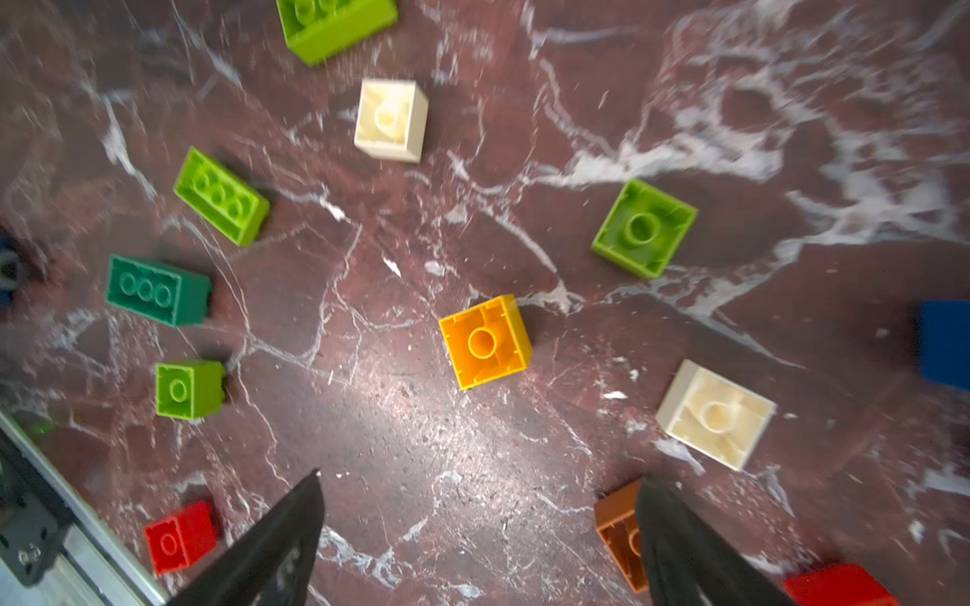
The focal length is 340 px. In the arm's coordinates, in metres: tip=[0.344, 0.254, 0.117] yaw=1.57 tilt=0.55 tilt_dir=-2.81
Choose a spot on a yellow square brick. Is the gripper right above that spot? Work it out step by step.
Yellow square brick: pixel (484, 341)
Spot straight below the gripper: (514, 403)
Offset right in the image ≈ -0.010 m
Offset up in the image ≈ 0.035 m
Image right, in the arm's axes = (cos(yaw), sin(yaw)) = (cos(1.57), sin(1.57)) = (0.001, 1.000)
Image up, in the arm's axes = (-sin(yaw), cos(yaw)) = (-1.000, 0.001)
Move = offset right * image right + offset up * image up = -0.010 * (0.001, 1.000) + 0.035 * (-1.000, 0.001) = (-0.035, -0.010) m
New position = tip + move = (0.344, 0.254) + (-0.035, -0.010) = (0.309, 0.244) m
Distance to move = sqrt((-0.035)^2 + (-0.010)^2) = 0.036 m
Lined up (within 0.02 m)? 0.036 >= 0.02, so no
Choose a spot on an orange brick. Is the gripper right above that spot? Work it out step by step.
Orange brick: pixel (619, 529)
Spot straight below the gripper: (514, 403)
Offset right in the image ≈ 0.052 m
Offset up in the image ≈ -0.049 m
Image right, in the arm's axes = (cos(yaw), sin(yaw)) = (cos(1.57), sin(1.57)) = (0.001, 1.000)
Image up, in the arm's axes = (-sin(yaw), cos(yaw)) = (-1.000, 0.001)
Move = offset right * image right + offset up * image up = 0.052 * (0.001, 1.000) + (-0.049) * (-1.000, 0.001) = (0.049, 0.052) m
New position = tip + move = (0.344, 0.254) + (0.049, 0.052) = (0.393, 0.306) m
Distance to move = sqrt(0.049^2 + 0.052^2) = 0.071 m
Lined up (within 0.02 m)? 0.071 >= 0.02, so no
